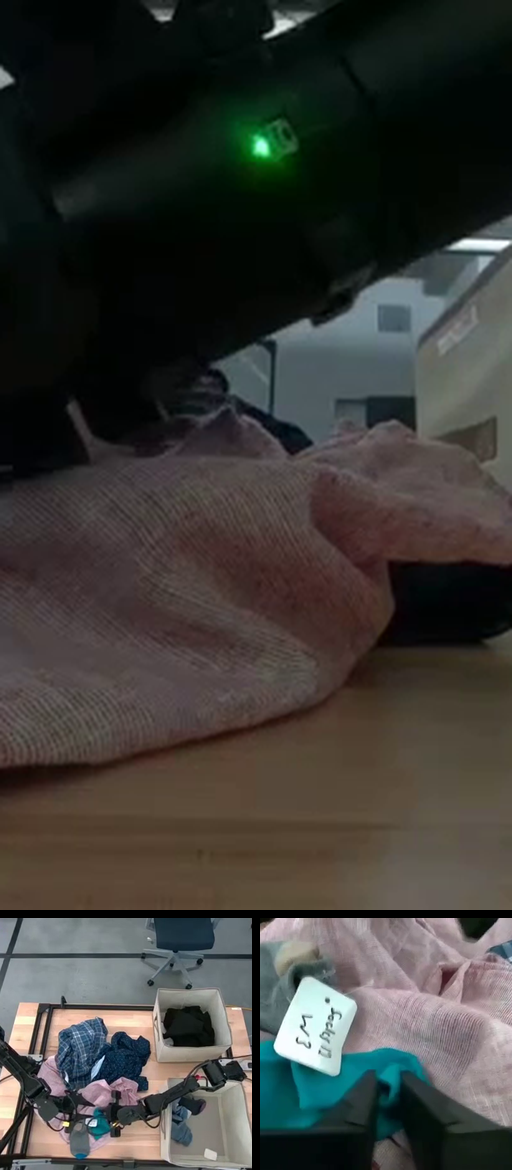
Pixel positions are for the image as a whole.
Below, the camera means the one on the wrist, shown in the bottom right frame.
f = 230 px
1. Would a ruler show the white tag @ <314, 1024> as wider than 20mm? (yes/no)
yes
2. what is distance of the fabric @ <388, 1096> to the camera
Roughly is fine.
95mm
